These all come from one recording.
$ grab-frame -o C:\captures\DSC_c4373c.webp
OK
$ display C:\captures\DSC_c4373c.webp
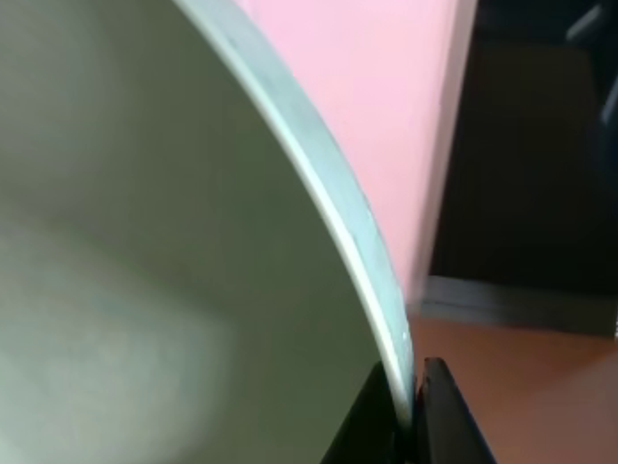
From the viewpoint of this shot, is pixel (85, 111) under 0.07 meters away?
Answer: No
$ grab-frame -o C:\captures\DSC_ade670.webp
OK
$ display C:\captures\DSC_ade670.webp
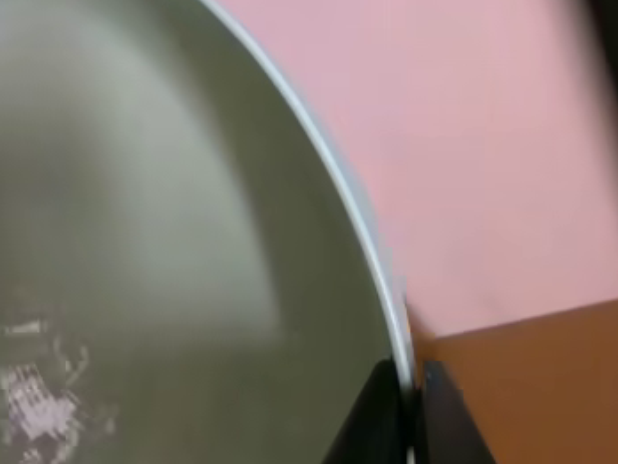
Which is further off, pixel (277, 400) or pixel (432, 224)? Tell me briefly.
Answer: Pixel (432, 224) is more distant.
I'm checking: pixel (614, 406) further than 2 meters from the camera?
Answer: No
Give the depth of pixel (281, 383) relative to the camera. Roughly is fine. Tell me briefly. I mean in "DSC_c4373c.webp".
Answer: Pixel (281, 383) sits about 0.13 meters away.
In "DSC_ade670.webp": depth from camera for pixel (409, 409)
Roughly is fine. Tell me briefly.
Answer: Estimated at 0.08 meters.
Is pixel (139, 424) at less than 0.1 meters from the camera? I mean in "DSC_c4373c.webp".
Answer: No
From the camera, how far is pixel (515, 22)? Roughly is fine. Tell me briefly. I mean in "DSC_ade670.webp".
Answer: Pixel (515, 22) sits about 0.53 meters away.
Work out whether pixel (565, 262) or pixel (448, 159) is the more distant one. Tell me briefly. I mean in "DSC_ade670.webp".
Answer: Pixel (565, 262) is further away.
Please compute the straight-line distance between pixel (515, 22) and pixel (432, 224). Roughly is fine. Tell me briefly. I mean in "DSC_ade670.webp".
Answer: Best guess: 0.30 meters.
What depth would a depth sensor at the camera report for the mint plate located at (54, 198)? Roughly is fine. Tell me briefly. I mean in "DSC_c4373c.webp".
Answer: 0.14 meters.
